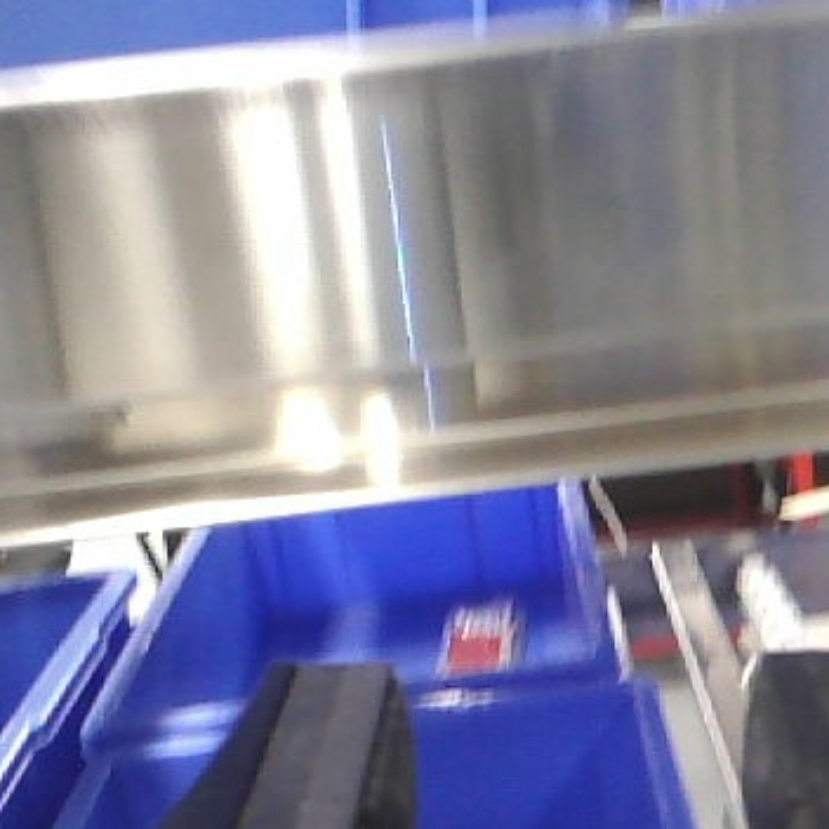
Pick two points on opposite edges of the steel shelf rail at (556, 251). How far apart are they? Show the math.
Actual size ≈ 10.1 cm
Edge pixels: (531, 37), (583, 469)
Size in pixels = √((583 − 531)² + (469 − 37)²) = 435 px
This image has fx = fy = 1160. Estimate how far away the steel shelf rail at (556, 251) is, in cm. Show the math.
Distance from the camera = focal length × actual size ÷ size in pixels = 1160 × 10.1 ÷ 435 = 26.9 cm
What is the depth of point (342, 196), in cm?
25.5
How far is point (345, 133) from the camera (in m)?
0.251
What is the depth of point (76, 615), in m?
0.897
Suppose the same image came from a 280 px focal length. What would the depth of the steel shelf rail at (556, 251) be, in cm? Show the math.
Distance from the camera = focal length × actual size ÷ size in pixels = 280 × 10.1 ÷ 435 = 6.5 cm
